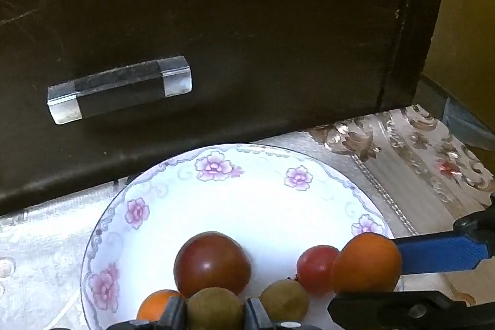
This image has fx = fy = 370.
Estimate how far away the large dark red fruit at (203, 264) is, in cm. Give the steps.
Actual span ≈ 3.9 cm
Opposite edges: (174, 267), (248, 261)
Apparent span = √((248 − 174)² + (267 − 261)²) = 74 px
Depth = focal length × actual span / apparent span = 370 × 3.9 / 74 = 19.5 cm
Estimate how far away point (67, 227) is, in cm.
25.2
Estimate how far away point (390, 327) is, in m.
0.120
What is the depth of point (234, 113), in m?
0.271
